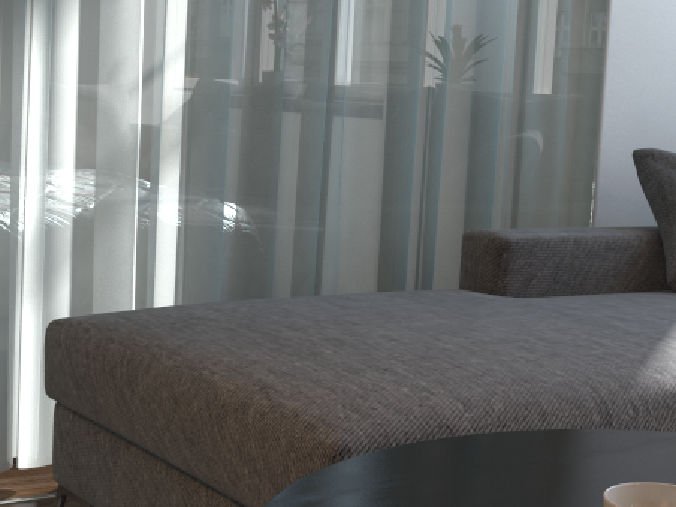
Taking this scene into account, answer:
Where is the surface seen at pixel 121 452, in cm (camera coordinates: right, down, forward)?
(-35, 33, 219)

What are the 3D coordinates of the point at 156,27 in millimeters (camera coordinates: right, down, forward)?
(-364, -454, 2682)

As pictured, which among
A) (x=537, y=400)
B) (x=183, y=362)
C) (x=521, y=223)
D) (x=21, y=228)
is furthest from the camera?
(x=521, y=223)

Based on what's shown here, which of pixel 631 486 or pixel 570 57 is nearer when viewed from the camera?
pixel 631 486

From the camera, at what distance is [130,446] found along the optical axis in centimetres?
218

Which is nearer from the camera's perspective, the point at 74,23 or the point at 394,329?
the point at 394,329

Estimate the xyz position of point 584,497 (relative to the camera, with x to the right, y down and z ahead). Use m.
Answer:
(0.23, 0.23, 1.22)

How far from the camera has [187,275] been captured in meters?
2.79

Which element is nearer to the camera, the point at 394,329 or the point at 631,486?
the point at 631,486

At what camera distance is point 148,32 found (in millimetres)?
2673

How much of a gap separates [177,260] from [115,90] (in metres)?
0.38

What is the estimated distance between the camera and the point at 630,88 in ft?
11.3

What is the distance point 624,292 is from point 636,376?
1.00 meters

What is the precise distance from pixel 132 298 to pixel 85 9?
0.58 meters

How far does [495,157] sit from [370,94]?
0.41 metres

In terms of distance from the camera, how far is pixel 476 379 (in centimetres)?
191

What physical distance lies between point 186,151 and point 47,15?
40 centimetres

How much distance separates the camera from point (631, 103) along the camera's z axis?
345 cm

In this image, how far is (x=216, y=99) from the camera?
2775 mm

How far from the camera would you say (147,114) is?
8.84 feet

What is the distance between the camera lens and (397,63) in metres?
3.02

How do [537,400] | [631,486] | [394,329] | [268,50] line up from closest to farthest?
[631,486] → [537,400] → [394,329] → [268,50]

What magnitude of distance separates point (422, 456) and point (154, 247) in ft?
4.92
